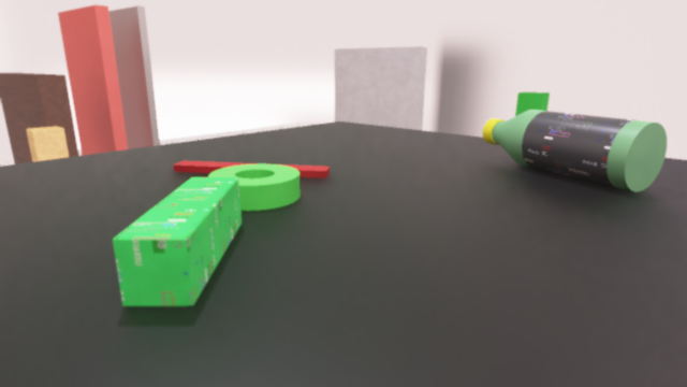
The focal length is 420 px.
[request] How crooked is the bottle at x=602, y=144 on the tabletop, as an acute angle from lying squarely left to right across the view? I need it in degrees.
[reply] 62 degrees
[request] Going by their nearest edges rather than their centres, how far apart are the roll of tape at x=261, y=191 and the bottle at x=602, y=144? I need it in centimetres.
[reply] 23.9 centimetres
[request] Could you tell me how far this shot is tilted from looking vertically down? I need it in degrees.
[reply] 73 degrees
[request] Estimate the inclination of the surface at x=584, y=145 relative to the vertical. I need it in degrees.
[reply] 13 degrees
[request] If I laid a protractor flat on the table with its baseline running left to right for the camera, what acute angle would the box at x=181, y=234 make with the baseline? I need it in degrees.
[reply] 89 degrees
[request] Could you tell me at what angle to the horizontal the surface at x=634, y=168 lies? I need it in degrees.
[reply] 90 degrees
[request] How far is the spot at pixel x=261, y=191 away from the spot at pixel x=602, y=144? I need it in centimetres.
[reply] 29.2 centimetres
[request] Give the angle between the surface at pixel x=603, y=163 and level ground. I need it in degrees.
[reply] 78 degrees
